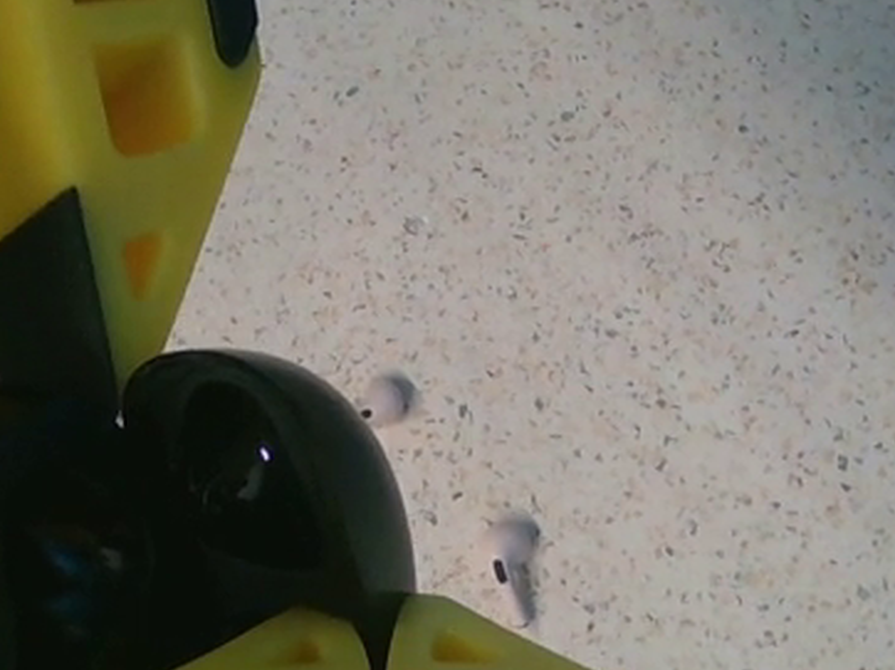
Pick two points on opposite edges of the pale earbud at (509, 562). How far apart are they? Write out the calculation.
Physical size ≈ 2.8 cm
Endpoints: (509, 517), (509, 606)
Apparent size = 606 - 517 = 89 px
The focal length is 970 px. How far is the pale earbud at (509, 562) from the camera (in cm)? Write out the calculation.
Depth = focal length · physical size / apparent size = 970 · 2.8 / 89 = 30.5 cm
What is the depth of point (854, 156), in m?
0.34
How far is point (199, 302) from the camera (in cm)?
37.5
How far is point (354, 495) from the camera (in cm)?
8.9
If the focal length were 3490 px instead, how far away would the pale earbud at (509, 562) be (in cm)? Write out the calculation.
Depth = focal length · physical size / apparent size = 3490 · 2.8 / 89 = 109.8 cm
